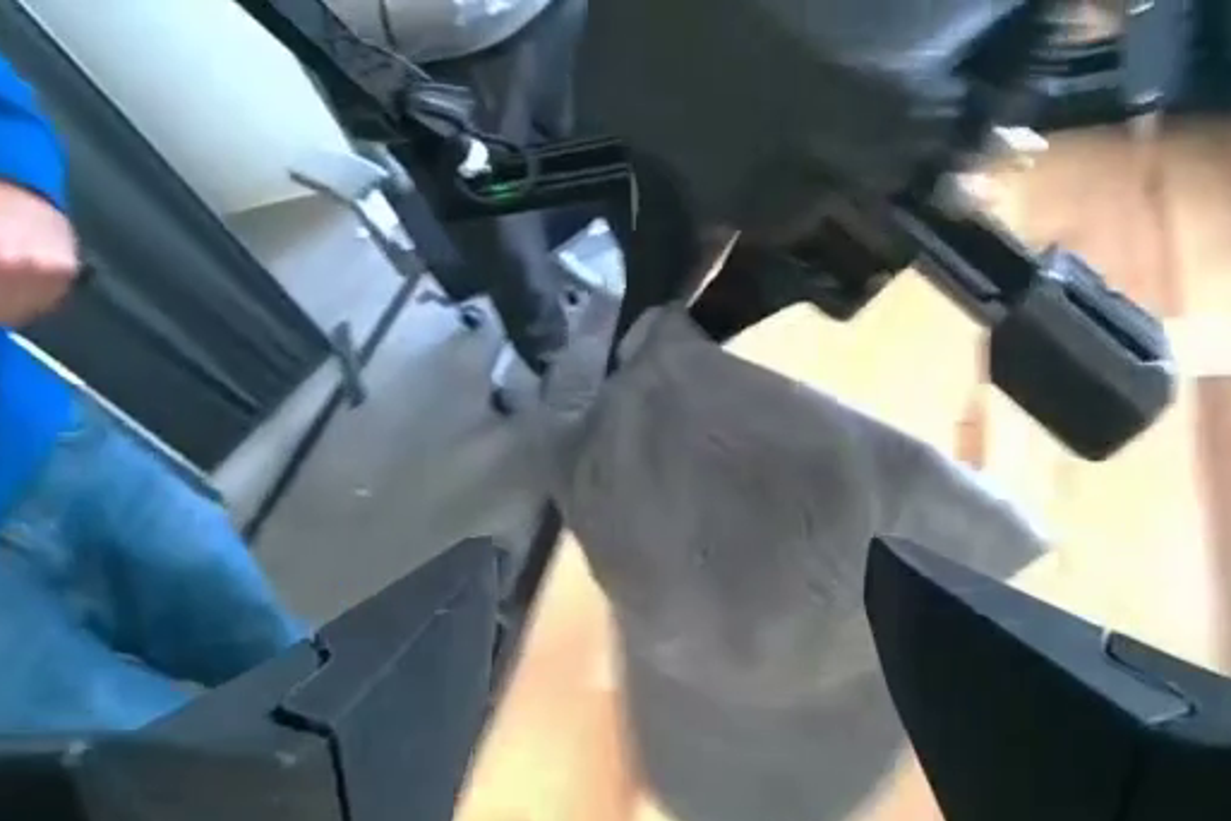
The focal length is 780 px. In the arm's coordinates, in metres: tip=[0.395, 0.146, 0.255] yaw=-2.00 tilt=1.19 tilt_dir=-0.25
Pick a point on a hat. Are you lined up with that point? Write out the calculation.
Hat: pixel (764, 577)
Going straight down, the gripper lands: below the image
Error right in the image ≈ -0.007 m
Error up in the image ≈ 0.054 m
Image right, in the arm's axes = (cos(yaw), sin(yaw)) = (cos(-2.00), sin(-2.00)) = (-0.416, -0.909)
Image up, in the arm's axes = (-sin(yaw), cos(yaw)) = (0.909, -0.416)
Move = error right × image right + error up × image up = -0.007 × (-0.416, -0.909) + 0.054 × (0.909, -0.416) = (0.052, -0.016) m
Goal = tip + move = (0.395, 0.146) + (0.052, -0.016) = (0.447, 0.130) m
Distance to move = √(0.052² + (-0.016)²) = 0.054 m
Lined up (within 0.02 m)? 0.054 ≥ 0.02, so no
